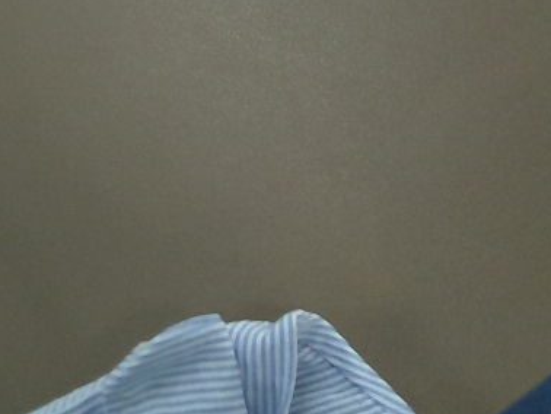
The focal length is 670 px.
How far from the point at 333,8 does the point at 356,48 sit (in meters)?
0.02

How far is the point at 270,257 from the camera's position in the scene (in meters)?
0.21

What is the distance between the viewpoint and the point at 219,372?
0.599 feet

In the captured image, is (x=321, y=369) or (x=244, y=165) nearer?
(x=321, y=369)

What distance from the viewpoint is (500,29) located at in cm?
22.9

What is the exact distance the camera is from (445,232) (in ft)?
0.69

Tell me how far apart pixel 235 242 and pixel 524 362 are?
9.3cm

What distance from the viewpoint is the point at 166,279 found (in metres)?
0.21

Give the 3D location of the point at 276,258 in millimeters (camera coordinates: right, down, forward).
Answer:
(0, 16, 214)

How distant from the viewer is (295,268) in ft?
0.70

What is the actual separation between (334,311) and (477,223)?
0.171 ft

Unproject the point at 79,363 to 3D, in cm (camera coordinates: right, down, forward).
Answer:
(-6.1, 4.8, 20.9)

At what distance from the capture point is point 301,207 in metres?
0.22

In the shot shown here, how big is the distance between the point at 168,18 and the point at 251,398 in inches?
5.44

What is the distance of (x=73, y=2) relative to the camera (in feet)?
0.81

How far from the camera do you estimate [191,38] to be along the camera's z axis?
23.9 cm

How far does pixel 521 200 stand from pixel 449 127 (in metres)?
0.03

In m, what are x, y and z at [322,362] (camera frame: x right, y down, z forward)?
(0.013, 0.044, 0.194)

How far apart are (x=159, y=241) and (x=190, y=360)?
1.92 inches

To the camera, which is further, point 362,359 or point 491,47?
point 491,47

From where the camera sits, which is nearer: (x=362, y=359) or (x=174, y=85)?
(x=362, y=359)
